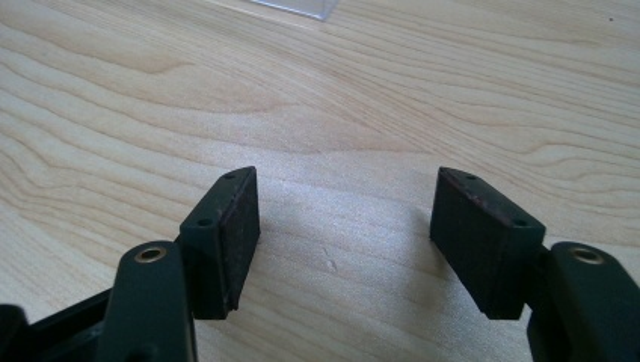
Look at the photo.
Operator: depth from camera for the point at (x=18, y=303)
[mm] Roughly is fine.
Robot: Around 98 millimeters.
Operator: Could you check if the point at (x=562, y=119) is closer to the camera than 200 millimeters? (yes/no)
Robot: Yes.
Operator: Quick one: the point at (x=299, y=263) nearer the lens than the point at (x=581, y=50)? (yes/no)
Robot: Yes.
